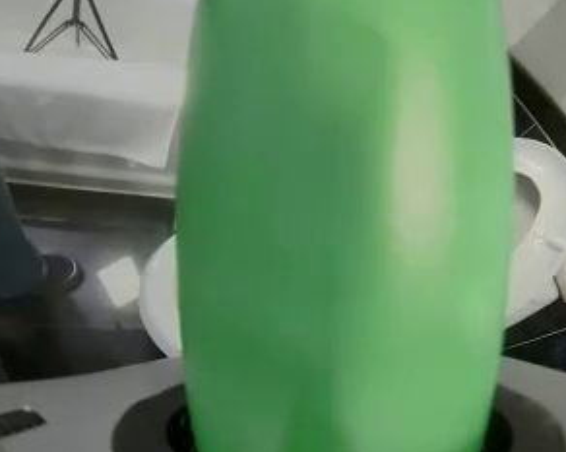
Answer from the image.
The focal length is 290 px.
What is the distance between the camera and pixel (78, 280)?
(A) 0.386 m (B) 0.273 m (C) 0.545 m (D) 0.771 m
(D) 0.771 m
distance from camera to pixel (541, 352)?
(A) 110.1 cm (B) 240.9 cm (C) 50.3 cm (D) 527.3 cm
(C) 50.3 cm
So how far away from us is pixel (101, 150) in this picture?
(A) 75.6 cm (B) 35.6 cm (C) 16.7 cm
(A) 75.6 cm
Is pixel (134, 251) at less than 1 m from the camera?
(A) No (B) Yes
(B) Yes
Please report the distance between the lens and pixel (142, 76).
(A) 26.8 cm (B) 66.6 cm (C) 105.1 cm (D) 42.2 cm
(B) 66.6 cm
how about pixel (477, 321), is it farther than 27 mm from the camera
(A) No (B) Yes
(B) Yes
